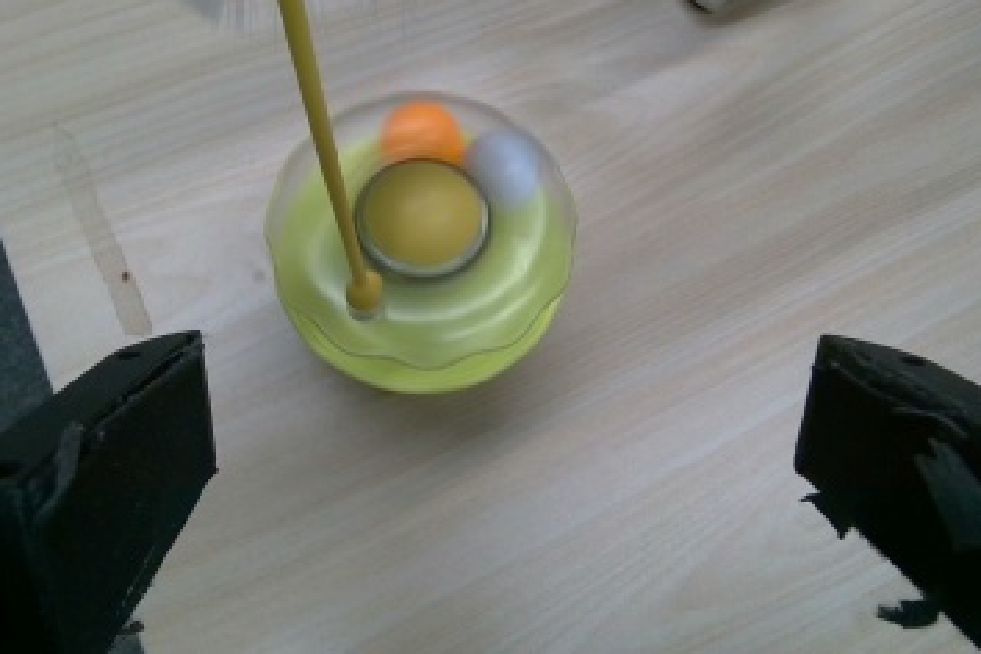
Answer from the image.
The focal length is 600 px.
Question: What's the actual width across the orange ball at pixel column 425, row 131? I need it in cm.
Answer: 2.2

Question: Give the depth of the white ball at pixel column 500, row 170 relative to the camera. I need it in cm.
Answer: 16.7

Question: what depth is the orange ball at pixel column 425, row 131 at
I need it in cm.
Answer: 17.0

